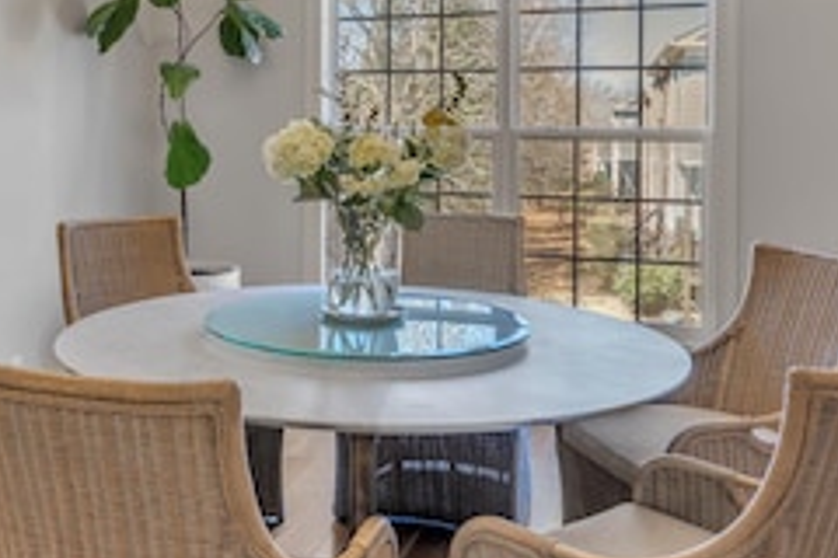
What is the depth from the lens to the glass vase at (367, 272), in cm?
247.1
